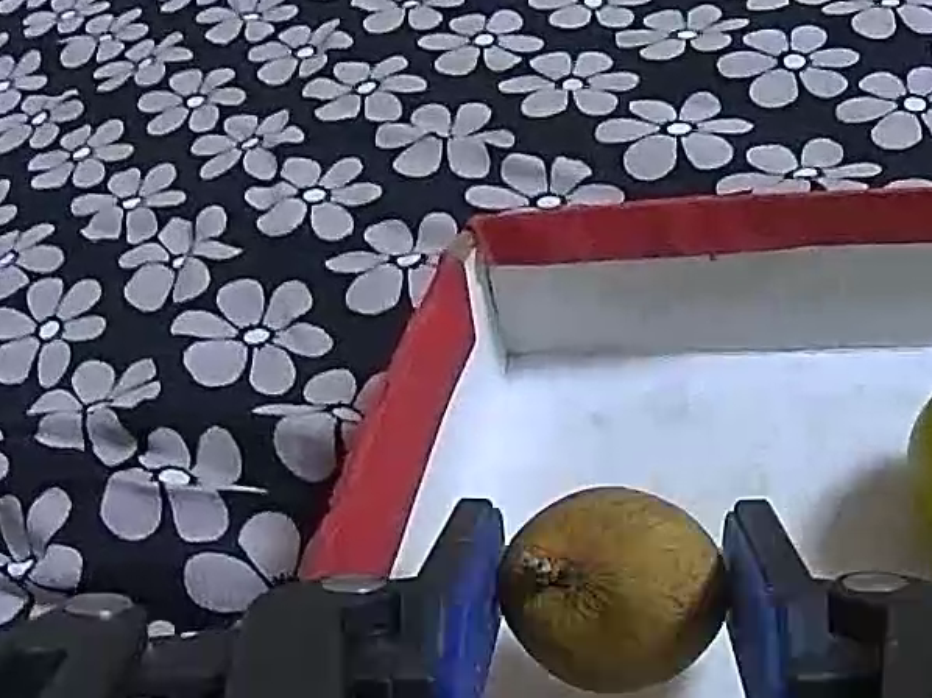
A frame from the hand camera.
Could you tell me the width of the small brown fruit, in m? No need to be exact. -> Approx. 0.03 m
Could you figure out which of the small brown fruit and the red-rimmed white tray is farther away? -> The red-rimmed white tray
